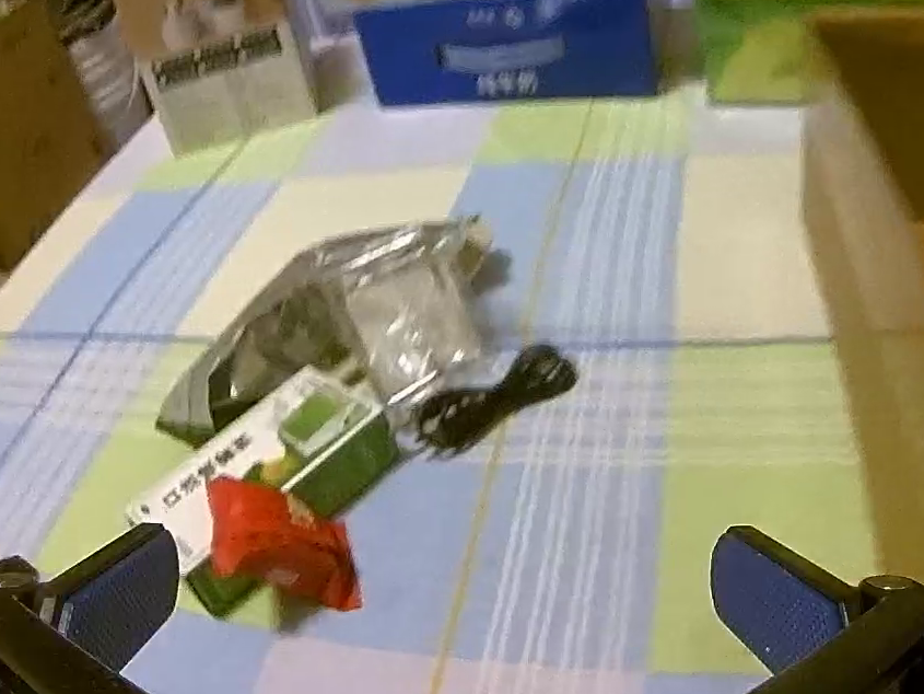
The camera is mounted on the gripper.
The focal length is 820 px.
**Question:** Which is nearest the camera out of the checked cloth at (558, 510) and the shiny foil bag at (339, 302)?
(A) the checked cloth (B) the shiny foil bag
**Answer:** (A)

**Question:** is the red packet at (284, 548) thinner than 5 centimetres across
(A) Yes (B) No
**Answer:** (A)

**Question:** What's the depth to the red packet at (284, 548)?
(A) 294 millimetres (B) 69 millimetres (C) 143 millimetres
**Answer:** (A)

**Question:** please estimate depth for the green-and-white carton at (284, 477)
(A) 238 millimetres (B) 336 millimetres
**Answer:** (B)

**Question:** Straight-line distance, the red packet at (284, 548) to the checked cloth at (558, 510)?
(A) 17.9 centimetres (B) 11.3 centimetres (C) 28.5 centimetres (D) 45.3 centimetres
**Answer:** (B)

